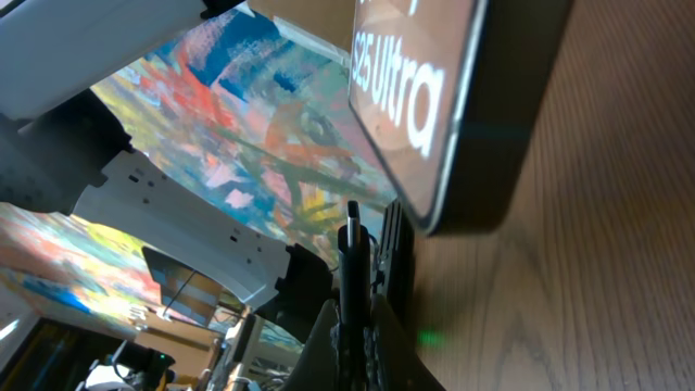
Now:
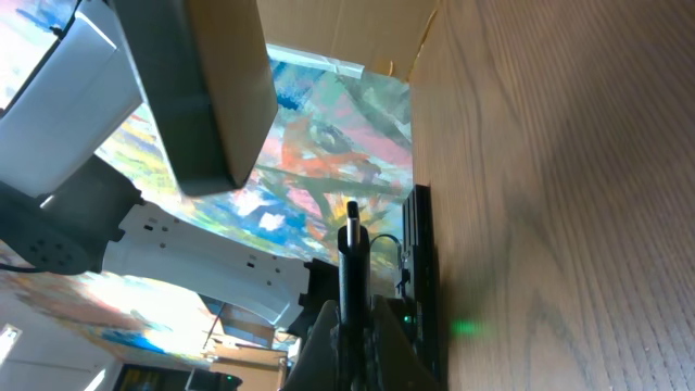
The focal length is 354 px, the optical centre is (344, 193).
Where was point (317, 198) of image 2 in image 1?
[291, 185]
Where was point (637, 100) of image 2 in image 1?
[655, 154]
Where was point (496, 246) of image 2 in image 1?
[482, 264]
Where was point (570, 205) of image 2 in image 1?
[568, 239]
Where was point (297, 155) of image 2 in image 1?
[281, 138]
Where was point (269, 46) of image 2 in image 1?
[281, 20]
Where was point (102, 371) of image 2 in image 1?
[15, 322]
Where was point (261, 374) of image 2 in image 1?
[189, 351]
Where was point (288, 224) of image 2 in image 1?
[255, 205]
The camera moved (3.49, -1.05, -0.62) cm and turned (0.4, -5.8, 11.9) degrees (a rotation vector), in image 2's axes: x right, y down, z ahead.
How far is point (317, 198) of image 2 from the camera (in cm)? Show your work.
Match in image 1: (291, 185)
Lens distortion: small
Without the rotation = (291, 185) rotated by (-0.4, 5.8, -11.9) degrees = (327, 195)
Shift in x = 327 - 317 = 10 px
Pixels from centre = 327 - 344 = -17 px
Depth = (focal length · move right - pixels from centre · move ahead) / shift = (354 · 3.49 - (-17) · (-0.62)) / 10 = (1235.46 - 10.54) / 10 = 1224.92 / 10 = 122.5 cm
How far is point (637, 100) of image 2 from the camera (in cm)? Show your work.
Match in image 1: (655, 154)
Lens distortion: small
Without the rotation = (655, 154) rotated by (-0.4, 5.8, -11.9) degrees = (707, 79)
Shift in x = 707 - 637 = 70 px
Pixels from centre = 707 - 344 = 363 px
Depth = (focal length · move right - pixels from centre · move ahead) / shift = (354 · 3.49 - 363 · (-0.62)) / 70 = (1235.46 - (-225.06)) / 70 = 1460.52 / 70 = 20.9 cm
